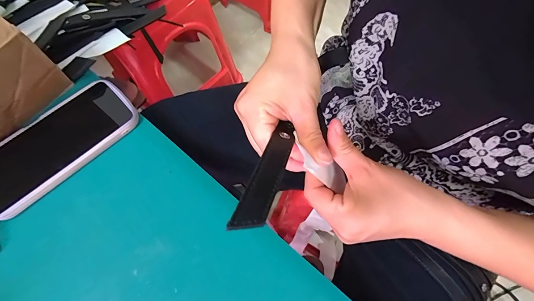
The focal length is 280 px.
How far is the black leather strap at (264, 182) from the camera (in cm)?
19.2
